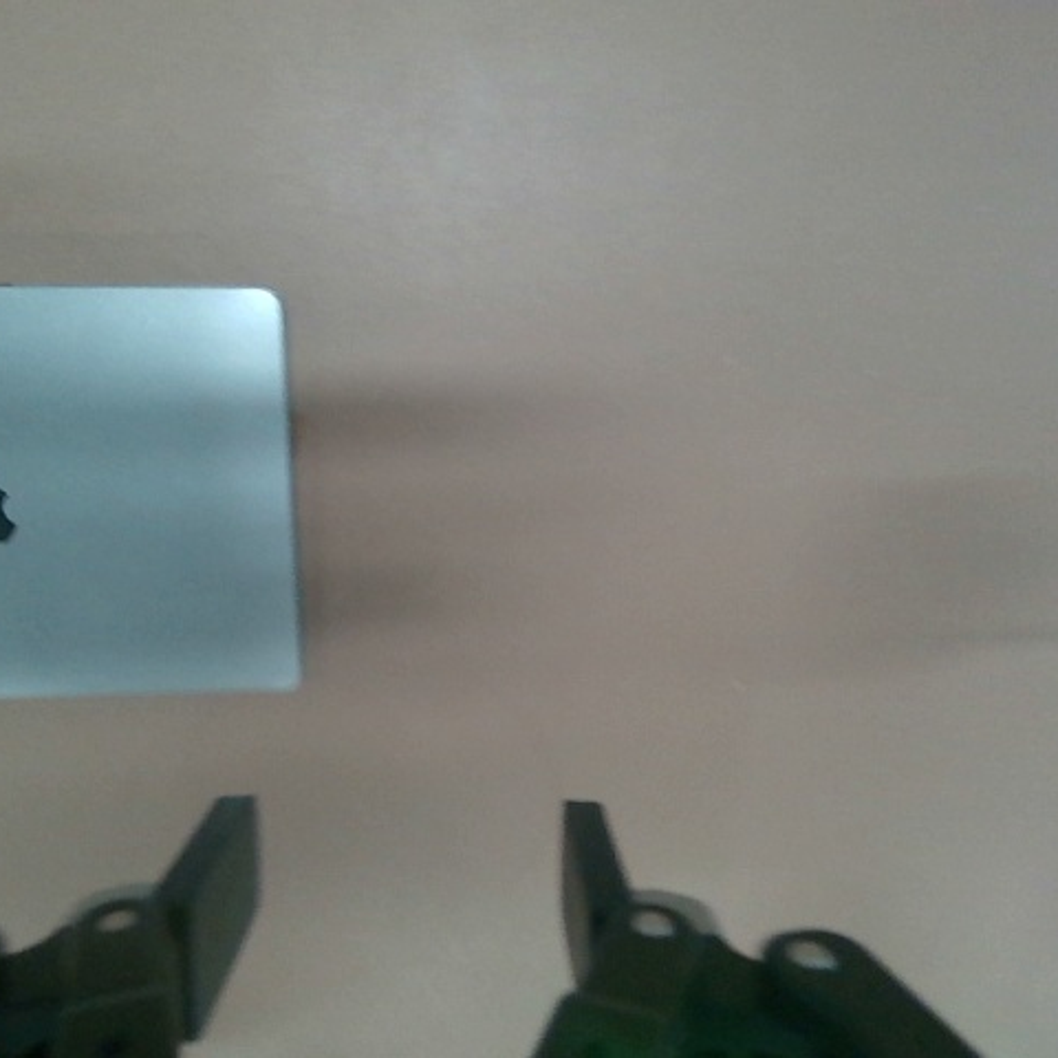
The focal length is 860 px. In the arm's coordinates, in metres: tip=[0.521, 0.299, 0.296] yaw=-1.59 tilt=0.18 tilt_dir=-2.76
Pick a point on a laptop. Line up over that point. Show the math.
Laptop: pixel (25, 497)
Spot straight below the gripper: (403, 491)
Gap right in the picture ≈ -0.189 m
Gap up in the picture ≈ 0.004 m
Picture right, in the arm's axes = (cos(yaw), sin(yaw)) = (cos(-1.59), sin(-1.59)) = (-0.019, -1.000)
Picture up, in the arm's axes = (-sin(yaw), cos(yaw)) = (1.000, -0.019)
Move = gap right · picture right + gap up · picture up = -0.189 · (-0.019, -1.000) + 0.004 · (1.000, -0.019) = (0.008, 0.189) m
Goal = tip + move = (0.521, 0.299) + (0.008, 0.189) = (0.529, 0.488) m
Length of the move = √(0.008² + 0.189²) = 0.189 m
Lined up before the move (within 0.02 m)? 0.189 ≥ 0.02, so no
